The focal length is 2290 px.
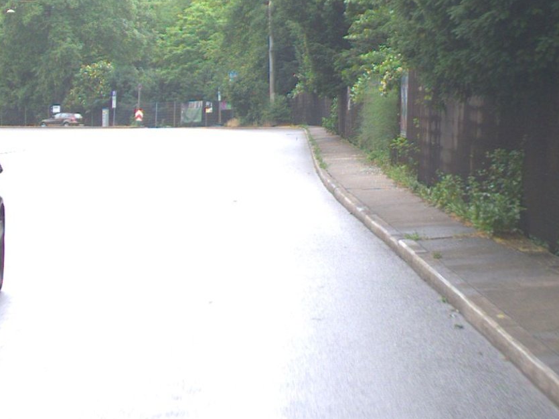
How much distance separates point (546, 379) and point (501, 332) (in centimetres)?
263

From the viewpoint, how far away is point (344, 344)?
579 inches

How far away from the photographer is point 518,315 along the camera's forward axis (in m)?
14.8

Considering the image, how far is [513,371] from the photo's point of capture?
13.0 metres

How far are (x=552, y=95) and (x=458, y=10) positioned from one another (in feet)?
3.66

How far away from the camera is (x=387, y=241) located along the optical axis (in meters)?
24.7

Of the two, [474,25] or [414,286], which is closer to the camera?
[414,286]

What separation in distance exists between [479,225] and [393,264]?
12.3 ft

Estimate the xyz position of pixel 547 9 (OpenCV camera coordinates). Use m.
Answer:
(2.22, -1.65, 18.94)

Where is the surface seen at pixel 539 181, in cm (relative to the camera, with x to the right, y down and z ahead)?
(261, -28, 2303)

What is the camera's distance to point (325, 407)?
11.4 m

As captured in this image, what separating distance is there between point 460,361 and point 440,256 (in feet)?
23.8

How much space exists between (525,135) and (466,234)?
1.69 metres

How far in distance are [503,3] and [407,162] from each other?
828 inches

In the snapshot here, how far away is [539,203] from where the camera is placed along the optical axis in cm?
2291

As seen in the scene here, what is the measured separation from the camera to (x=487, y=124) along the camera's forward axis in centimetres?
2885

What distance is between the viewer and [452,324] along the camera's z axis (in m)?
15.8

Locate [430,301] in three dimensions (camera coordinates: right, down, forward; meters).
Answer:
(1.15, 0.70, 17.52)

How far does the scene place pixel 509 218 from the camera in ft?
73.4
